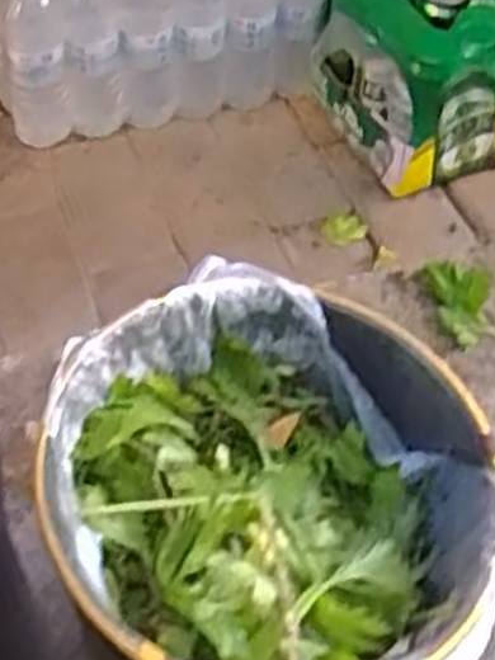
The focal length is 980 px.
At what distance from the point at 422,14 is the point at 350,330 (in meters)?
0.53

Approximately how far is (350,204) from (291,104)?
0.17 m

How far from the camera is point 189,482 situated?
57.6cm

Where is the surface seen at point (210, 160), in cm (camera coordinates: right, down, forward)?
(-4.1, -18.8, 108.1)

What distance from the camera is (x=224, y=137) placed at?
1.12 metres

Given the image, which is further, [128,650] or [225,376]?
[225,376]

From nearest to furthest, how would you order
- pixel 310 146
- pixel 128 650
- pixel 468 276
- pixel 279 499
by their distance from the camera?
pixel 128 650, pixel 279 499, pixel 468 276, pixel 310 146

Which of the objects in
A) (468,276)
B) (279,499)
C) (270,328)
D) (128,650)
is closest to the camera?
(128,650)

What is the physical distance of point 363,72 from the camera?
3.361 feet

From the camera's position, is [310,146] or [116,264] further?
[310,146]

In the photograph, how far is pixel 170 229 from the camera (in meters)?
1.04

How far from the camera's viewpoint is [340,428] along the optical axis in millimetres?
662

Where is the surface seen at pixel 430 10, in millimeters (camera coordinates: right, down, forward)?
(192, -333, 1012)

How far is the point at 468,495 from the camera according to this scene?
0.56 m

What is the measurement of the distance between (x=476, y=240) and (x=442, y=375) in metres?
0.47

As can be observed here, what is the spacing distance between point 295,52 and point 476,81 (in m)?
0.21

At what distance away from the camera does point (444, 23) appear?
1.00m

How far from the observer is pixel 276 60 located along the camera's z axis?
1.09 metres

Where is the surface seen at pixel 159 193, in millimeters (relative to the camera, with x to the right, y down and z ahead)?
(-96, -149, 1067)

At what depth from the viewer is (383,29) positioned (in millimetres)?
980

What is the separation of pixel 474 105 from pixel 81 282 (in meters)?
0.43

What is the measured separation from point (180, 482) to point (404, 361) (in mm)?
150
